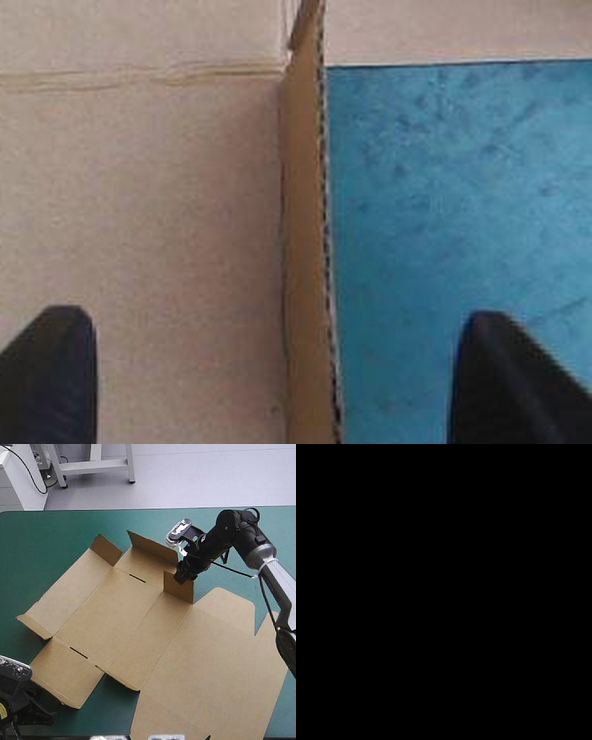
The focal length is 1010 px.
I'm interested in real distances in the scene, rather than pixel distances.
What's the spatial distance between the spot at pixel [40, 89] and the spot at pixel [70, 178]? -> The 3D distance between the spot at pixel [40, 89] and the spot at pixel [70, 178] comes to 2 centimeters.
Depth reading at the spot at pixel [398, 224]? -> The spot at pixel [398, 224] appears at a camera distance of 24 centimeters.
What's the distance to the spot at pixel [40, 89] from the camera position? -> The distance from the camera to the spot at pixel [40, 89] is 24 centimeters.
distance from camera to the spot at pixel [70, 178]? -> The spot at pixel [70, 178] has a depth from the camera of 24 centimeters.
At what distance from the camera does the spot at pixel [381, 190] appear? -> From the viewpoint of this photo, the spot at pixel [381, 190] is 24 centimeters away.
